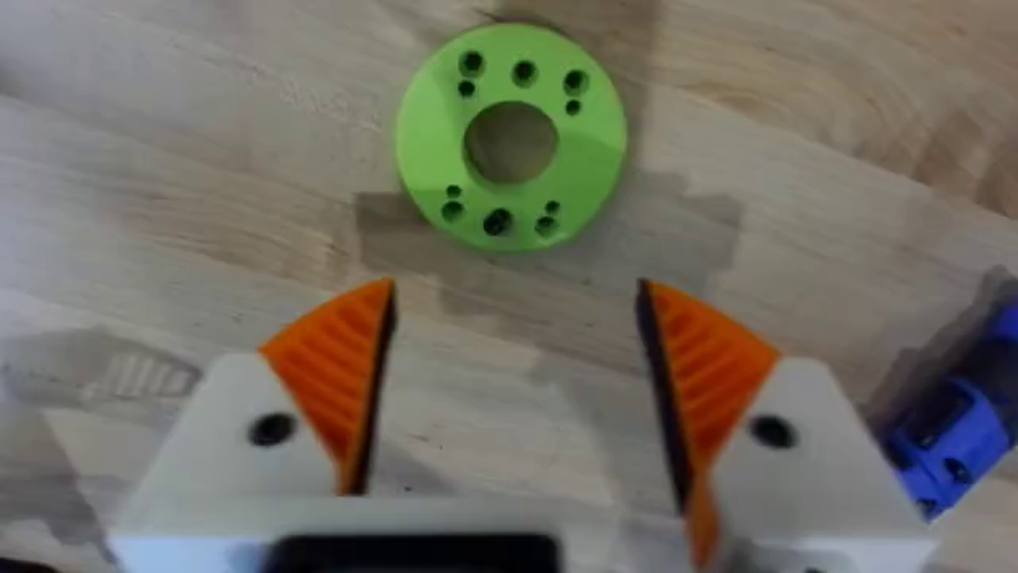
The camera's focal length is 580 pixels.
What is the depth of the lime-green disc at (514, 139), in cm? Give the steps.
True size ≈ 8.7 cm
Edge pixels: (409, 87), (612, 188)
Size in the image = √((612 − 409)² + (188 − 87)²) = 227 px
Depth = focal length × true size / size in the image = 580 × 8.7 / 227 = 22.2 cm
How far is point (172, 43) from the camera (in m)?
0.219
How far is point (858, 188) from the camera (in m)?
0.257
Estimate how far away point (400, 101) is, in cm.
23.2
